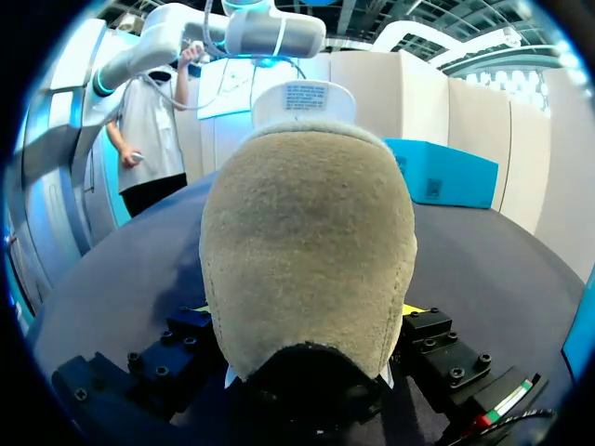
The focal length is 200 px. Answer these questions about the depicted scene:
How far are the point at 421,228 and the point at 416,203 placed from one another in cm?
13.8

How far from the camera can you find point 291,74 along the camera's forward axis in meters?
1.343

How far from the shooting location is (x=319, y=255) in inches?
2.02

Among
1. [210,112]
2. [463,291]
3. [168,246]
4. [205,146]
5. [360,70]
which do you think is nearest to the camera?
[463,291]

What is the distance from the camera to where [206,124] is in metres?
1.622

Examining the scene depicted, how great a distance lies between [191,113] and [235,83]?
1.925 feet

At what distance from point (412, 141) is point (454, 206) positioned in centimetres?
18.8

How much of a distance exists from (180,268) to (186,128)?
7.009 ft

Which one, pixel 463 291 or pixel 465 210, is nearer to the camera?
pixel 463 291

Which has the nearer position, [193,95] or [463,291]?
[463,291]

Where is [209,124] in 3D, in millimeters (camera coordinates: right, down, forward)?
(-1034, -1077, 1616)

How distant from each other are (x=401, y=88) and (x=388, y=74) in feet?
0.588

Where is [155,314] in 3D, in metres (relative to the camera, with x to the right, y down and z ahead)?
(-0.131, 0.073, 0.116)

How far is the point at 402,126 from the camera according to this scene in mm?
1439

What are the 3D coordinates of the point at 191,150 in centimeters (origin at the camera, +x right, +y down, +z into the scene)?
(-128.1, -83.5, 170.7)

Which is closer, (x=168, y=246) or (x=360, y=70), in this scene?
(x=168, y=246)

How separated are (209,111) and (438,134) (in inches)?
92.99

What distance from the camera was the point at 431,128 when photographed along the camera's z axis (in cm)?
151.2

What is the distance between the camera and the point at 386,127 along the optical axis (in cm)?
150.5

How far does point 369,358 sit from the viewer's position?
5.4 centimetres

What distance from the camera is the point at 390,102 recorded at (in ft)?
4.527

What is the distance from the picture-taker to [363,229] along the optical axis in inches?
2.04

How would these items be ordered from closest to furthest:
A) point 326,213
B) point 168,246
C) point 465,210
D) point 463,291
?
1. point 326,213
2. point 463,291
3. point 168,246
4. point 465,210
